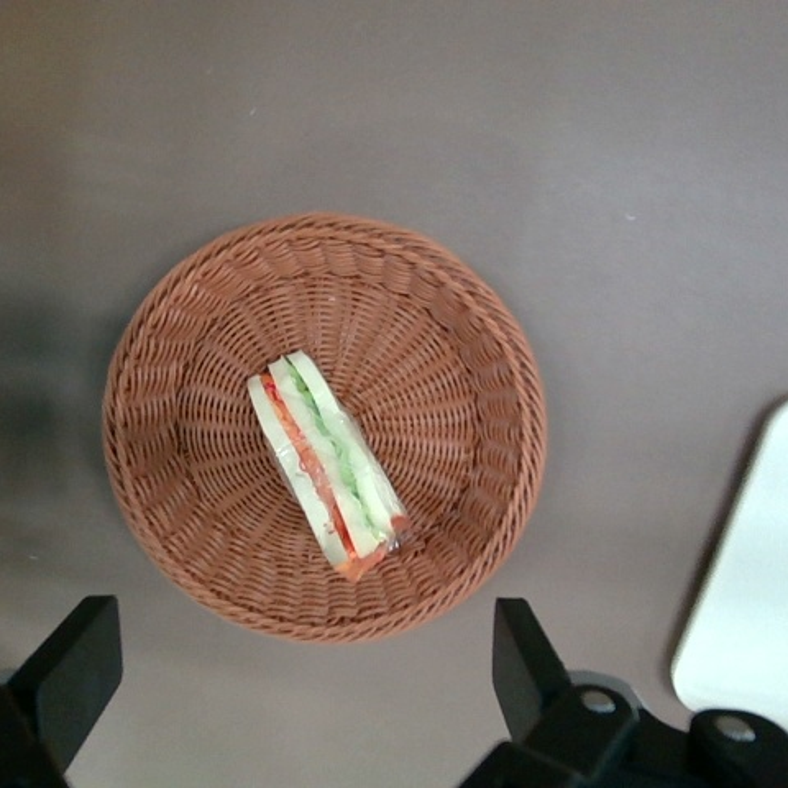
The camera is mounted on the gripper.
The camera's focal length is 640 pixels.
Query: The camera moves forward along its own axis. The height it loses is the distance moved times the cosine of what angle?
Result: ~12 deg.
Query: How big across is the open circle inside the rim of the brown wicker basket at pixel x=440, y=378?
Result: ~27 cm.
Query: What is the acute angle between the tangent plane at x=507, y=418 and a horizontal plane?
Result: ~63 deg.
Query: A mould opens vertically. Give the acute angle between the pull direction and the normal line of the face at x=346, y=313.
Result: ~3 deg.
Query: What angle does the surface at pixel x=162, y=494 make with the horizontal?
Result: ~61 deg.
